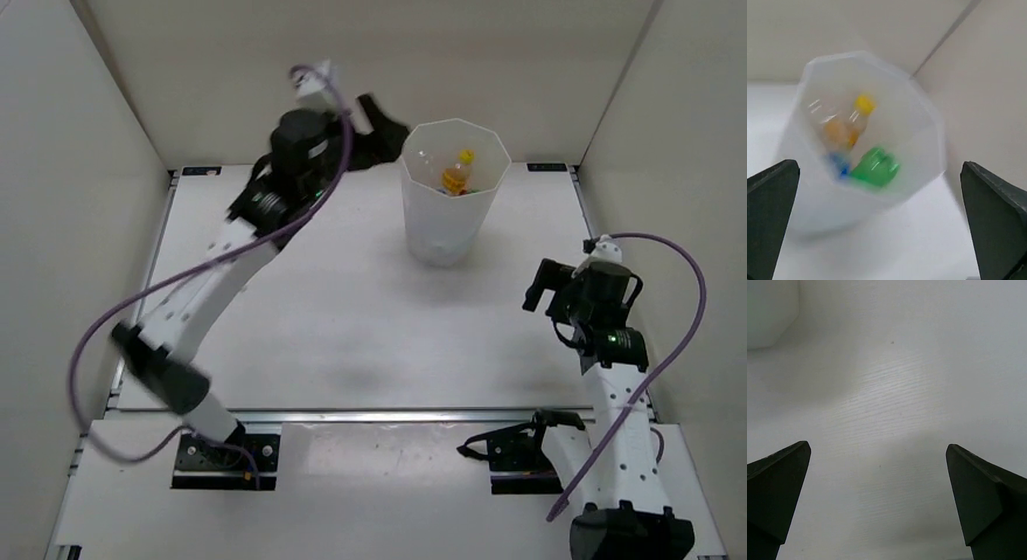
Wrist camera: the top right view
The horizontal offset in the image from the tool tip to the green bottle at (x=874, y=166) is 2.0 centimeters to the left.
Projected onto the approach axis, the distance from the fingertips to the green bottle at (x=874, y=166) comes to 18.9 centimeters.
